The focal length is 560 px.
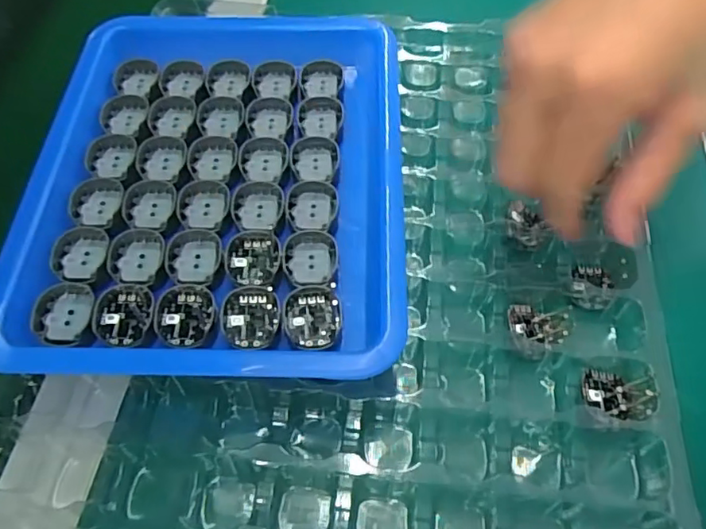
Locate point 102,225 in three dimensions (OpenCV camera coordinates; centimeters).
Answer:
(-12.0, -1.9, 26.8)

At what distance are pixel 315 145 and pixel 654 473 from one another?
0.715 feet

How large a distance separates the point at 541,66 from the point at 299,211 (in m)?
0.128

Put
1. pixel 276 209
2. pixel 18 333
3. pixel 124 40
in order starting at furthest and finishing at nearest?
pixel 124 40 > pixel 276 209 > pixel 18 333

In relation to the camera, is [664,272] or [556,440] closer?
[556,440]

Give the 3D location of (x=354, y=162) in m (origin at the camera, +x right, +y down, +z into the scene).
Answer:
(0.001, -0.054, 0.294)

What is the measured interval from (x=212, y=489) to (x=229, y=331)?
0.221ft

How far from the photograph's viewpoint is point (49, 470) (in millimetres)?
240

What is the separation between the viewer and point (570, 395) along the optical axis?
246 millimetres

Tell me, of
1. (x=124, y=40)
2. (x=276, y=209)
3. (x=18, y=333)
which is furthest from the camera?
(x=124, y=40)

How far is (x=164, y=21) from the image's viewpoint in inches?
12.78

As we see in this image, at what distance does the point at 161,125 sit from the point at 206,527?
20.3 cm

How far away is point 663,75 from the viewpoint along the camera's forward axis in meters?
0.188

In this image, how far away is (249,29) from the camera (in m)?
0.325

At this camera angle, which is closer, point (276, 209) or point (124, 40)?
point (276, 209)

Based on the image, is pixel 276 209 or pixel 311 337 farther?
pixel 276 209

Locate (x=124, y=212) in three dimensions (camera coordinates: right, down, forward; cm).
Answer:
(-11.1, -2.5, 27.1)

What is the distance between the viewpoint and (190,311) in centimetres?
24.3

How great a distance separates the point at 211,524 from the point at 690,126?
0.238 metres

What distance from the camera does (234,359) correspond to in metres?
0.220

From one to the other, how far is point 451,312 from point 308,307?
7.8 cm

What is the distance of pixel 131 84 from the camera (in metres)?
0.321

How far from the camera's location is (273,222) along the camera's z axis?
270 mm
